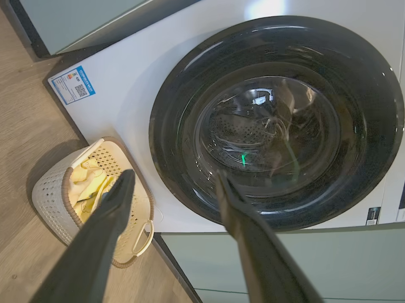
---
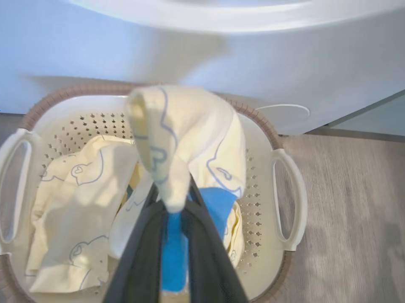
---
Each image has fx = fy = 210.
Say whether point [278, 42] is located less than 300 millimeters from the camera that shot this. Yes
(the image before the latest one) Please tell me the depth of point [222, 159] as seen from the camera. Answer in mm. 525 millimeters
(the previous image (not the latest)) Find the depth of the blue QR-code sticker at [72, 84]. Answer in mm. 466 millimeters
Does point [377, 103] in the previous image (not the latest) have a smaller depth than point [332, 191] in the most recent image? Yes
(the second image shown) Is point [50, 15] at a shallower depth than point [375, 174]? Yes
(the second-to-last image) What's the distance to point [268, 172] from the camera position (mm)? 524 millimeters
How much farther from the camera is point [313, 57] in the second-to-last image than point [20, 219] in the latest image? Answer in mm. 175 millimeters
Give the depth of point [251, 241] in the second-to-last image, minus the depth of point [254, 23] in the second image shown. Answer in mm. -110 millimeters
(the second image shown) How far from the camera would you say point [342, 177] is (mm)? 515 millimeters
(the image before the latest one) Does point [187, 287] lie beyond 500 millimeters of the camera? Yes
